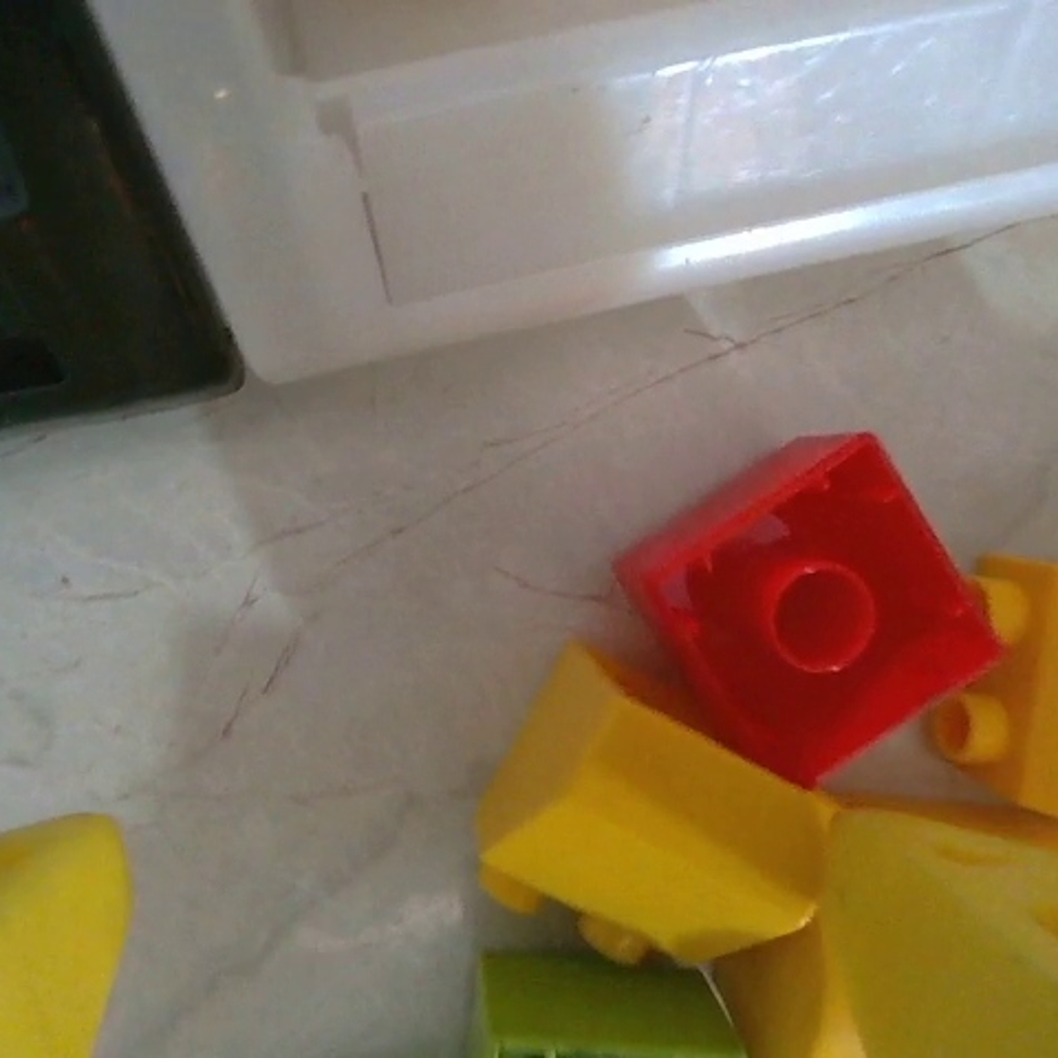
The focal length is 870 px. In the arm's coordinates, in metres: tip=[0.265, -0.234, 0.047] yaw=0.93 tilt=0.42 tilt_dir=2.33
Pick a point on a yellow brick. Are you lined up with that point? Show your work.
Yellow brick: at (622, 816)
Where the gripper would land: (456, 772)
Offset right in the image: about 0.016 m
Offset up in the image: about 0.006 m, after correcting for the viewing angle (in raw pixels, the point is below the landing spot)
Image right, in the arm's axes = (cos(yaw), sin(yaw)) = (cos(0.93), sin(0.93)) = (0.598, 0.802)
Image up, in the arm's axes = (-sin(yaw), cos(yaw)) = (-0.802, 0.598)
Move = offset right * image right + offset up * image up = 0.016 * (0.598, 0.802) + 0.006 * (-0.802, 0.598) = (0.005, 0.016) m
Goal = tip + move = (0.265, -0.234) + (0.005, 0.016) = (0.270, -0.218) m
Length of the move = sqrt(0.005^2 + 0.016^2) = 0.017 m
Lined up (within 0.02 m)? 0.017 < 0.02, so yes
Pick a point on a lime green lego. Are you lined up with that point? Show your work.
Lime green lego: at (545, 1003)
Where the gripper would land: (456, 772)
Offset right in the image: about 0.010 m
Offset up in the image: about -0.025 m
Image right, in the arm's axes = (cos(yaw), sin(yaw)) = (cos(0.93), sin(0.93)) = (0.598, 0.802)
Image up, in the arm's axes = (-sin(yaw), cos(yaw)) = (-0.802, 0.598)
Move = offset right * image right + offset up * image up = 0.010 * (0.598, 0.802) + (-0.025) * (-0.802, 0.598) = (0.026, -0.007) m
Goal = tip + move = (0.265, -0.234) + (0.026, -0.007) = (0.291, -0.241) m
Length of the move = sqrt(0.026^2 + (-0.007)^2) = 0.027 m
Lined up (within 0.02 m)? 0.027 >= 0.02, so no
